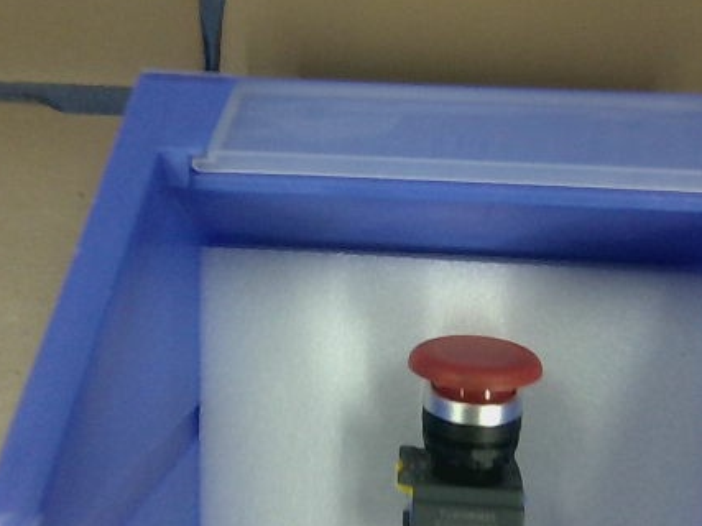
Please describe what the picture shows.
The picture shows a red mushroom-shaped push button with a silver collar and a black body inside a blue bin with a pale grey floor, with a brown surface visible outside the bin.
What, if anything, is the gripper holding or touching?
No gripper is visible in the picture, and nothing is seen being held.
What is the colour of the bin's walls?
The walls of the bin are blue.
Which of these is closer to the viewer: the point at (239, 326) or the red button seen at (472, 462)? Reply in plain English.
The red button seen at (472, 462) is closest.
